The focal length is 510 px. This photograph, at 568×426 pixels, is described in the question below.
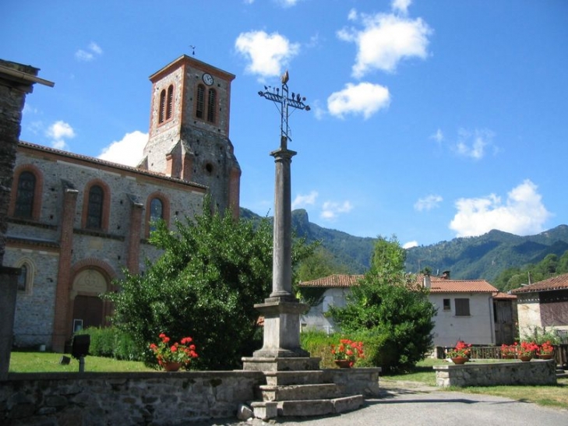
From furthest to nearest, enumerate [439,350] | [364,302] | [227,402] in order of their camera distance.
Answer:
[439,350], [364,302], [227,402]

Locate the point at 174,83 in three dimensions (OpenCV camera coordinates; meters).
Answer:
(-8.63, -10.16, 39.69)

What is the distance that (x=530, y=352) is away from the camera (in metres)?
15.5

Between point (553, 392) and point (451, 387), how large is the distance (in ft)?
8.18

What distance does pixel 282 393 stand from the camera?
8.74 m

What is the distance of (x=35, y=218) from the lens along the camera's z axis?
85.6ft

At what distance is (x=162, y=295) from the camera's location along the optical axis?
13.7m

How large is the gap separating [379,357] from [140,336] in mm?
8336

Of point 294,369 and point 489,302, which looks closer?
point 294,369

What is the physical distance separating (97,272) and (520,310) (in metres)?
26.1

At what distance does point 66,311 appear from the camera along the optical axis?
2591 cm

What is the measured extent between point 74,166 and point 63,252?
507 centimetres

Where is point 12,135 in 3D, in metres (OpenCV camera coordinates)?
(-4.77, -1.37, 8.86)

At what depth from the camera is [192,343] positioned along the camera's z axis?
13.5 meters

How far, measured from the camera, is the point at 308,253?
16.3 m

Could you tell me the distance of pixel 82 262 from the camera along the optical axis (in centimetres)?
2720

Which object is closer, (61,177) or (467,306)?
(61,177)

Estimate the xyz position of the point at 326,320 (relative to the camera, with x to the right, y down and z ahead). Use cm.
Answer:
(313, 786, 3690)

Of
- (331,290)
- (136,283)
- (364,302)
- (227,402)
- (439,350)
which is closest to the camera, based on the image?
(227,402)

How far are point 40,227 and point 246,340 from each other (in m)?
16.4

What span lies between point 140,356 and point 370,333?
7.93 meters

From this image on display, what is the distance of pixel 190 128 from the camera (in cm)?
3822

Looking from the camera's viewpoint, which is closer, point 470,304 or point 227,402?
point 227,402
